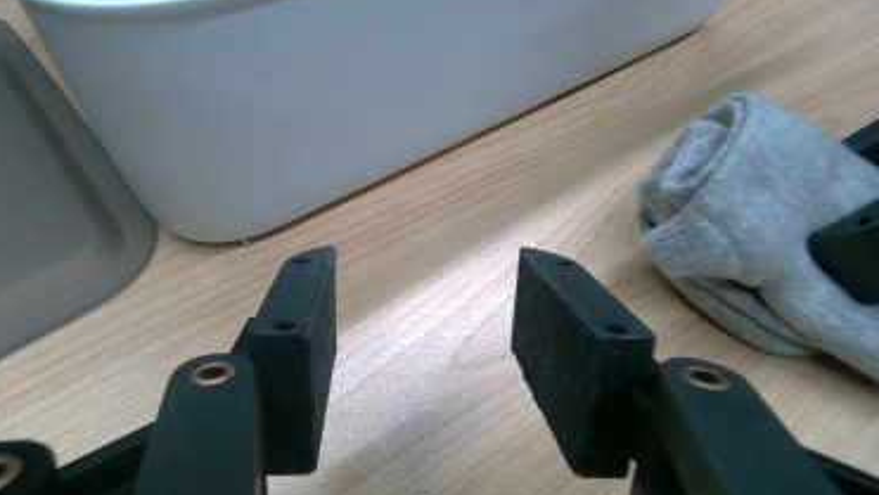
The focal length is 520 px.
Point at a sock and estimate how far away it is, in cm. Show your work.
Position in the image: (756, 235)
Edges: (729, 331), (845, 144)
Span in the image = sqrt((845 - 729)^2 + (331 - 144)^2) = 220 px
Real span ≈ 5.3 cm
Depth = focal length * real span / span in the image = 520 * 5.3 / 220 = 12.5 cm
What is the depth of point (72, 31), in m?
0.111
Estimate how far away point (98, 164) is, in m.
0.189
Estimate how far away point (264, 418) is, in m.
0.072
